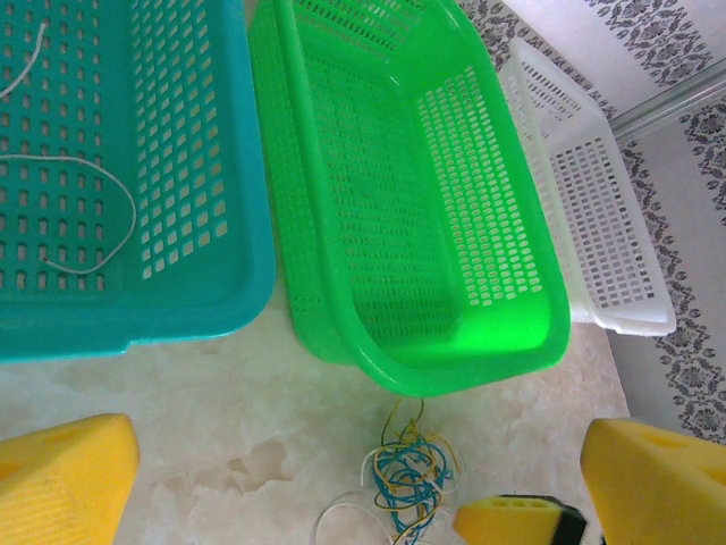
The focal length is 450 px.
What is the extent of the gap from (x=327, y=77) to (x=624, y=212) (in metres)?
0.453

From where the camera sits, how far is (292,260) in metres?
0.307

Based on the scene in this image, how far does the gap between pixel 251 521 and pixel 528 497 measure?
0.174 meters

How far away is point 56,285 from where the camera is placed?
232mm

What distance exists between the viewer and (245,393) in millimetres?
282

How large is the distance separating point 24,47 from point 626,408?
2.517ft

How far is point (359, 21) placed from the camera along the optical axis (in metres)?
0.434

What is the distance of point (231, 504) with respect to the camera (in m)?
0.255

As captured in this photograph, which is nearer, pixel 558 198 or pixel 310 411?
pixel 310 411

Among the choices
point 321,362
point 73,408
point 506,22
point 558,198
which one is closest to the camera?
point 73,408

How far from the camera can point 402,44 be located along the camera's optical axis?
472 mm

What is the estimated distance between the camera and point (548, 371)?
52.8cm

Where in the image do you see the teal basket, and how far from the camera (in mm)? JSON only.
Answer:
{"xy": [244, 170], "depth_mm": 204}

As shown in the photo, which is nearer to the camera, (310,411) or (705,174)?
(310,411)

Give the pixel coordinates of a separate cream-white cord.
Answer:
(134, 214)

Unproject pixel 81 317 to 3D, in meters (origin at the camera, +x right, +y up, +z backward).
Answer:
(-0.089, -0.013, -0.144)

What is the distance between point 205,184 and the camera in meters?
0.219

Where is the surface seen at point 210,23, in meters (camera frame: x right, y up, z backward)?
(-0.077, 0.133, -0.233)

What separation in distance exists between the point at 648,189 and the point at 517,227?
1.507 feet
